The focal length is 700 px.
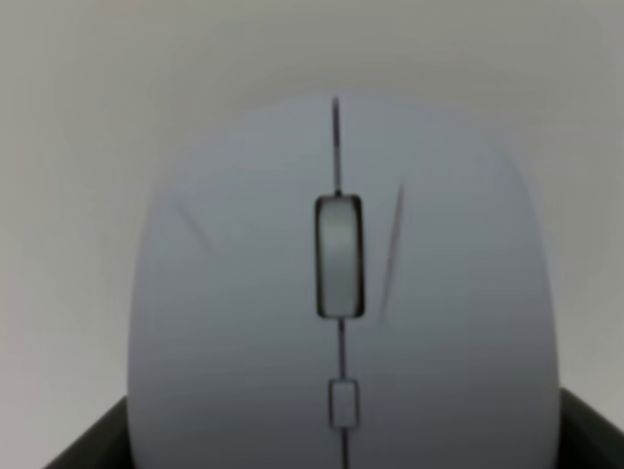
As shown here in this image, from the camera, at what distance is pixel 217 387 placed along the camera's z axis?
0.084 m

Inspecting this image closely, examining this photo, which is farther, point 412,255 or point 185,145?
point 185,145

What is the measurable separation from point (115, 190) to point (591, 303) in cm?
11.5

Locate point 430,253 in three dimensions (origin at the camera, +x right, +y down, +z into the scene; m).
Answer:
(0.014, 0.002, 0.086)

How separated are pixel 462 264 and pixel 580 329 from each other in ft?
0.324

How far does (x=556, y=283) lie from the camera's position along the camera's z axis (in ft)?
0.555

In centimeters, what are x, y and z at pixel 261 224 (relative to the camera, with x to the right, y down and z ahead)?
(-0.6, -0.1, 8.7)

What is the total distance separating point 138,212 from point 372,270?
0.092m

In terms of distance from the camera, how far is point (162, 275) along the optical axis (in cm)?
8.8

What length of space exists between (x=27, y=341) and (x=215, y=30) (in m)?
0.084

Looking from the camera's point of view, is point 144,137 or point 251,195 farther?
point 144,137

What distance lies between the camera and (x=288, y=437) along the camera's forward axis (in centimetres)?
8.4

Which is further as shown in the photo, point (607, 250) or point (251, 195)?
point (607, 250)

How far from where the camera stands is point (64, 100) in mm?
158

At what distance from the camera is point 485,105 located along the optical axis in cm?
16.3

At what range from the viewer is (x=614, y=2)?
0.516 ft

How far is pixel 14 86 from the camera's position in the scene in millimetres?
157

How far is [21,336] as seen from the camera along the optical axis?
0.166m

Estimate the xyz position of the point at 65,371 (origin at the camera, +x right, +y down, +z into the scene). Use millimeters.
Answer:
(-58, 32, 168)

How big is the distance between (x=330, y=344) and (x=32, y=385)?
0.110 meters

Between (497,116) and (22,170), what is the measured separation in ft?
0.356
